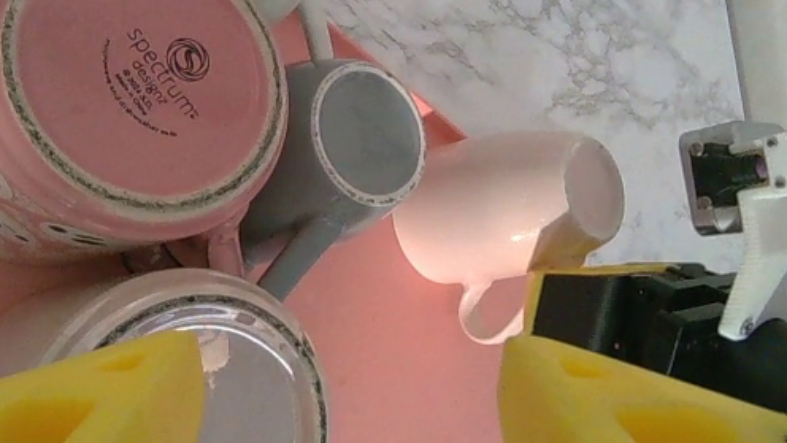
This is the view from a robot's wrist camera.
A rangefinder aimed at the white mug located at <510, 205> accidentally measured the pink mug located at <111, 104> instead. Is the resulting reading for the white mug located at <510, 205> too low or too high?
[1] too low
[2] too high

[1]

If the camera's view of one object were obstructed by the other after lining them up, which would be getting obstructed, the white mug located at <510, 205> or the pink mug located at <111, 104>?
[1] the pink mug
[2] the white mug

[2]

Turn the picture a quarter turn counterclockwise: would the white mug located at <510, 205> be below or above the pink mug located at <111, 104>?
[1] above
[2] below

[1]

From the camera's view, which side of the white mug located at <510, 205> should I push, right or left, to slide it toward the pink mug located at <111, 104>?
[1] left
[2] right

[2]

